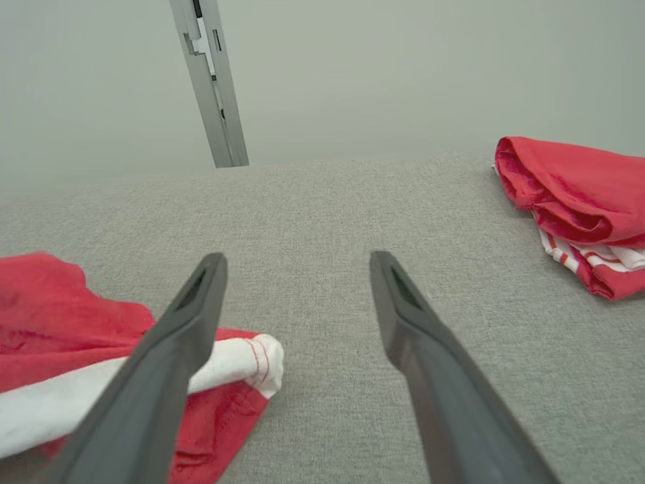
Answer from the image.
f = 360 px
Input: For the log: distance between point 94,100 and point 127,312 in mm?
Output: 684 mm
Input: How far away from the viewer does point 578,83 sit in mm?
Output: 673 mm
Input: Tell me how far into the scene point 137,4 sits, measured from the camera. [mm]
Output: 584 mm
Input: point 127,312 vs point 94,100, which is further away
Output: Point 94,100
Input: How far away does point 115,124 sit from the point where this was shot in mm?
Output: 709 mm
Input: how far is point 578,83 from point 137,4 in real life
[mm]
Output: 792 mm
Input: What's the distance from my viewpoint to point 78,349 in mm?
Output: 164 mm
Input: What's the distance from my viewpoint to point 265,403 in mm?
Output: 178 mm
